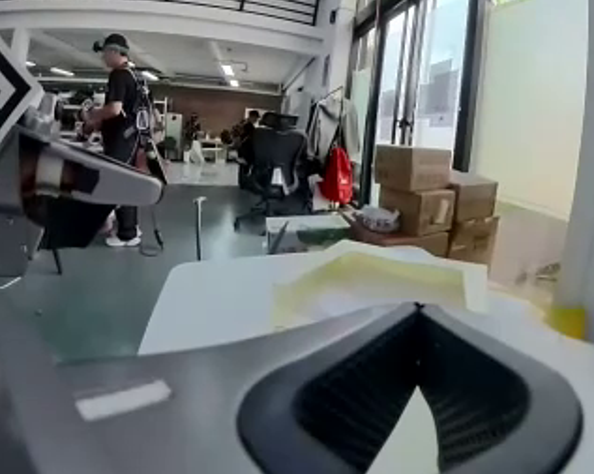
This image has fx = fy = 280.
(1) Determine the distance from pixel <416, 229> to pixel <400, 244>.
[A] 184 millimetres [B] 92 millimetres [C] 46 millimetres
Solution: B
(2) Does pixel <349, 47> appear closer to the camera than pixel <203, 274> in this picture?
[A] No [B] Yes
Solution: A
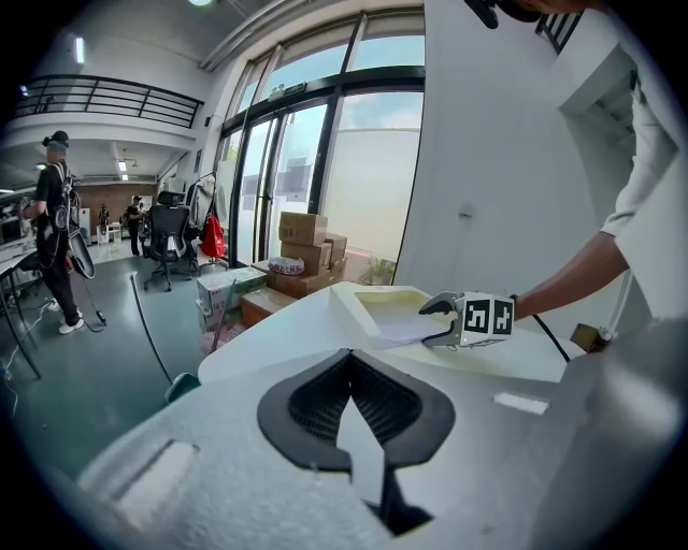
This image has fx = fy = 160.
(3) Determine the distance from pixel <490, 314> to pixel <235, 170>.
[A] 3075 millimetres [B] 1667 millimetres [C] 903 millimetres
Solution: A
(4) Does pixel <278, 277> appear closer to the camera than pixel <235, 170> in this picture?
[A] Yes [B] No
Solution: A
